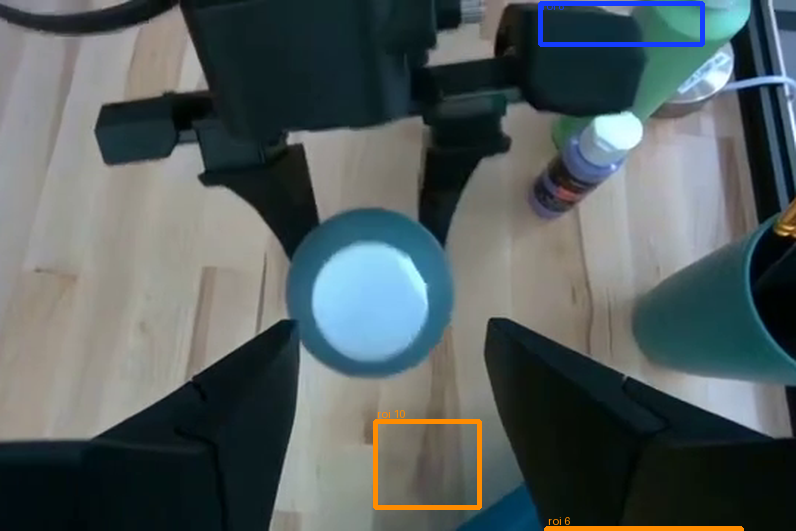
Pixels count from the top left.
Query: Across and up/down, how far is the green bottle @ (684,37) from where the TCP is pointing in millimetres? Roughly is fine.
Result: 153 to the right and 78 up
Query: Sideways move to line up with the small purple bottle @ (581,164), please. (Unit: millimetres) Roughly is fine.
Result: 121 to the right
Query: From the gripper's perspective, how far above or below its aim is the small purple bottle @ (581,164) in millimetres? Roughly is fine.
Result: 11 up
